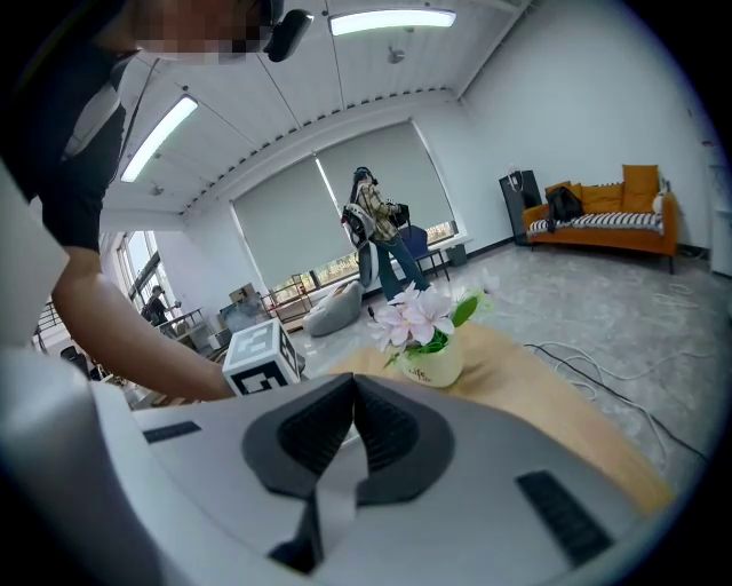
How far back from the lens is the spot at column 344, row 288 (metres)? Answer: 2.192m
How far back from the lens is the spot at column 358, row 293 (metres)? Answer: 2.200m
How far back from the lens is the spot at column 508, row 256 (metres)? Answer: 1.924m
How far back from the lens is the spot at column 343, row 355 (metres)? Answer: 1.499m
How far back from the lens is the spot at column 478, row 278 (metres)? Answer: 1.771m
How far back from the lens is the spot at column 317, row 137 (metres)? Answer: 2.230m
